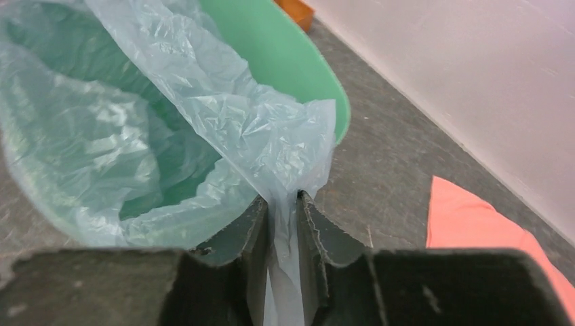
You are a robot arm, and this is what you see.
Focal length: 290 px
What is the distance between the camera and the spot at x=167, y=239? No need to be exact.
Depth: 6 inches.
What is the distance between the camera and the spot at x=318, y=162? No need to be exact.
Depth: 6 inches.
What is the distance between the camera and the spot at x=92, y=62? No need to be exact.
Depth: 8 inches.
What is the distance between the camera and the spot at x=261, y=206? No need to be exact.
Depth: 5 inches.
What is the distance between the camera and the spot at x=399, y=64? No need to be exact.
Depth: 25 inches.
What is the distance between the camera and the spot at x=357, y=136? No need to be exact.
Depth: 22 inches.
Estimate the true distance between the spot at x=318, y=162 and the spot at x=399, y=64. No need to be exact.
Approximately 23 inches.
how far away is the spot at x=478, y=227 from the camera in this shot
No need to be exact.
Depth: 20 inches.
